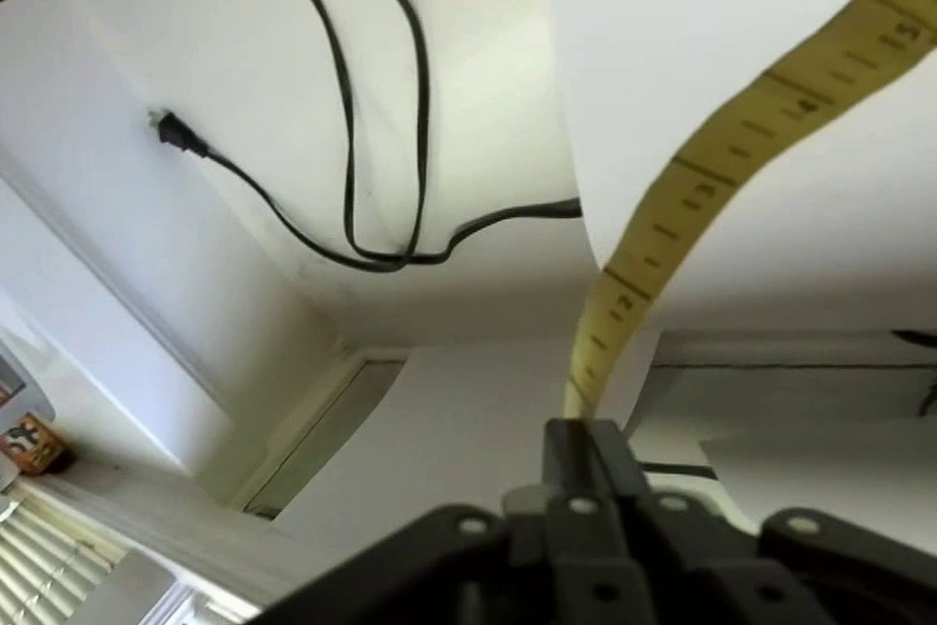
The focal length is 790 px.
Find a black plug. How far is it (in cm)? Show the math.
Location: (178, 135)
Edges: (150, 113), (201, 157)
Size in the image = sqrt((201 - 150)**2 + (157 - 113)**2) = 67 px
Real size ~ 5.9 cm
Depth = focal length * real size / size in the image = 790 * 5.9 / 67 = 69.6 cm
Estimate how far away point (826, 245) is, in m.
0.38
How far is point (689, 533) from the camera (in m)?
0.12
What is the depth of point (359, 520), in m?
0.59
